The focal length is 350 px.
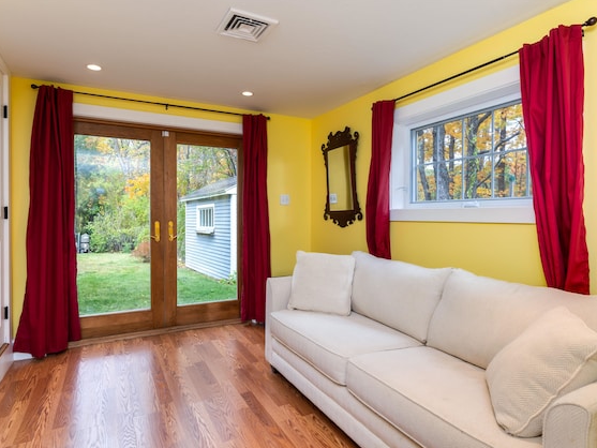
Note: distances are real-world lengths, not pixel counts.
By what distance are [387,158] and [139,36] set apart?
203 cm

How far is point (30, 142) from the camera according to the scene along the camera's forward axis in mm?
2915

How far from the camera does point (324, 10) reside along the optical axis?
200cm

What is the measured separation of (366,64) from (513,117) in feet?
3.63

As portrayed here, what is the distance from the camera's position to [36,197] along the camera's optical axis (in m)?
2.87

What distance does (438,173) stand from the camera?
2867 millimetres

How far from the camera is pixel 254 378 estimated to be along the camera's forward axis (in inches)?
102

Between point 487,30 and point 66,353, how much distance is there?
158 inches

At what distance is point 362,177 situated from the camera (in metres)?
3.42

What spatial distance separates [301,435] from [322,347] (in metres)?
0.47

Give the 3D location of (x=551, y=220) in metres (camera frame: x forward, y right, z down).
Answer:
(1.90, 1.34, -0.02)

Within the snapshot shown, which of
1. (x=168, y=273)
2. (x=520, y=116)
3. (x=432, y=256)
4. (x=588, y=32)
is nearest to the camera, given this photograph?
(x=588, y=32)

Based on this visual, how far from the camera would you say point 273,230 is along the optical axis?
4091 millimetres

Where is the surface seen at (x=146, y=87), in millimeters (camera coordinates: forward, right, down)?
(3152, -1385, -1242)

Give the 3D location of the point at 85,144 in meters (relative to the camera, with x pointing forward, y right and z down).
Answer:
(3.21, -1.98, -0.74)

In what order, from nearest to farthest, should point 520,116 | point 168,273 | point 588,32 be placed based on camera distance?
point 588,32, point 520,116, point 168,273

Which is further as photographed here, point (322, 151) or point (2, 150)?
point (322, 151)

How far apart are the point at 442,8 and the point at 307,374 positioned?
227cm

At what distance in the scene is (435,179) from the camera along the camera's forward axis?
289cm

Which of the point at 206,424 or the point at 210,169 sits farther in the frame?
the point at 210,169

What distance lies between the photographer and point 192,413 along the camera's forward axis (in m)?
2.13

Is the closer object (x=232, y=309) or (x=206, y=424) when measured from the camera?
(x=206, y=424)

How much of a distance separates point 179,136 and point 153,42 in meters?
1.34
